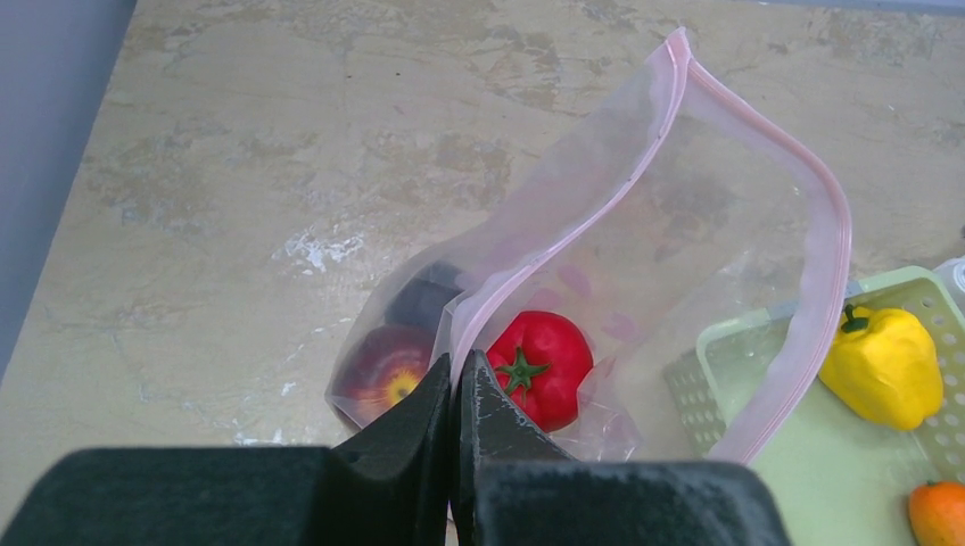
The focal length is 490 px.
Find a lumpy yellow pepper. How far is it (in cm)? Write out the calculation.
Position in the image: (879, 370)
Endpoints: (868, 420), (910, 313)
Size in the image = √((910 − 868)² + (420 − 313)²) = 115 px
Actual size ≈ 9.1 cm
Distance = focal length × actual size ÷ size in the image = 490 × 9.1 ÷ 115 = 38.8 cm
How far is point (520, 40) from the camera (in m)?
0.526
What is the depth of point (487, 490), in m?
0.032
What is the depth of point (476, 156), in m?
0.473
